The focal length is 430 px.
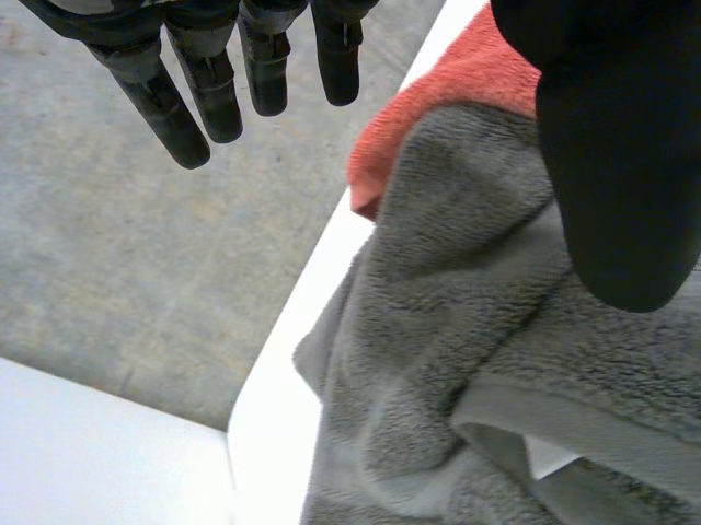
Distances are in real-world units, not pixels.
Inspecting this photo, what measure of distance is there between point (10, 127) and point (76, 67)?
9.5 cm

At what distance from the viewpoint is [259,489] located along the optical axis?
16.71 inches

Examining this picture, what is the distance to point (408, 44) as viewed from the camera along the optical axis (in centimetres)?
61.2

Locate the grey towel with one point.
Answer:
(471, 329)

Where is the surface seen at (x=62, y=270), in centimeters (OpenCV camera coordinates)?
(-33.2, 0.5, 49.0)

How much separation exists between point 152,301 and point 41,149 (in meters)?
0.207

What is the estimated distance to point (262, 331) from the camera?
0.583m

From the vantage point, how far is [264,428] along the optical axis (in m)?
0.486

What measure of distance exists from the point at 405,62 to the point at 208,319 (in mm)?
452

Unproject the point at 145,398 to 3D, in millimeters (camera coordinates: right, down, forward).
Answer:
(-259, 167, 537)

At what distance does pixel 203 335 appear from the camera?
1.820 feet

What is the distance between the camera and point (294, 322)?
55.1 cm

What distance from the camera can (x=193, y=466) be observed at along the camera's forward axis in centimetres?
47.2

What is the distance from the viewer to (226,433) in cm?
55.9

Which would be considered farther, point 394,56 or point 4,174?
point 394,56

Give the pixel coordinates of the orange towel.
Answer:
[482, 77]

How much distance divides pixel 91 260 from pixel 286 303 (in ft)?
0.788
